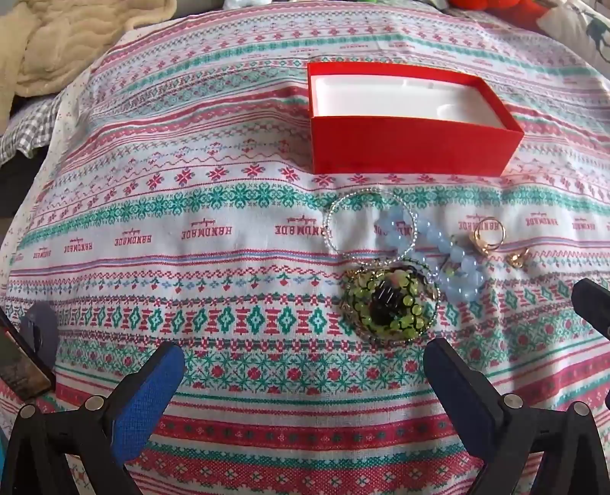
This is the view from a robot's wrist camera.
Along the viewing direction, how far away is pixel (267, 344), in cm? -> Approx. 15.3 cm
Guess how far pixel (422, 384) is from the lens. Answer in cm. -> Approx. 13.4 cm
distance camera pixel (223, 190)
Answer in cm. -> Approx. 19.7 cm
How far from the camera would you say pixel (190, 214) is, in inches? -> Approx. 7.8 in
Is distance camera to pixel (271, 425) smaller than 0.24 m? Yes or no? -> Yes
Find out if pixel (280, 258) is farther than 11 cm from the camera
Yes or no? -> Yes
